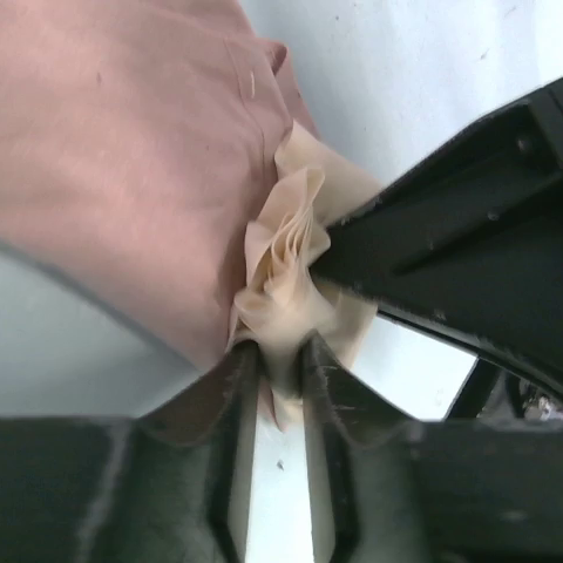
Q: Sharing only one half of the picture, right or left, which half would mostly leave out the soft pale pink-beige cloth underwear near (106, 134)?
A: Right
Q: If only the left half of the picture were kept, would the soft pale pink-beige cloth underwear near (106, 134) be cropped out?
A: No
